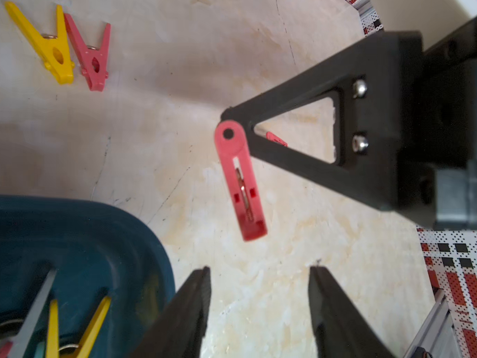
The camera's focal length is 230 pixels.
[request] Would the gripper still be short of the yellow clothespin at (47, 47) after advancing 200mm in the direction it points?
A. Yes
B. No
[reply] B.
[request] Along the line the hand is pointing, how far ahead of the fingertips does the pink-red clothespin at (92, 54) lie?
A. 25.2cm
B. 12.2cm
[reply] B.
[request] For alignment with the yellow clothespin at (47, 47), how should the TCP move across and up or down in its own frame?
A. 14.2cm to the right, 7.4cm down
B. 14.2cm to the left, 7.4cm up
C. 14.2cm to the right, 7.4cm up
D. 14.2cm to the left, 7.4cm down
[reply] B.
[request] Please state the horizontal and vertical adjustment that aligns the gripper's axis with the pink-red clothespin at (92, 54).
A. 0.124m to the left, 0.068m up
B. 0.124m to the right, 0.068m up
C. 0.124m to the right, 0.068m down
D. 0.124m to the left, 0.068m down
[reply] A.
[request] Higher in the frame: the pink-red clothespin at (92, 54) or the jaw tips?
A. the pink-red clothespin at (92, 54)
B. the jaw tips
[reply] A.
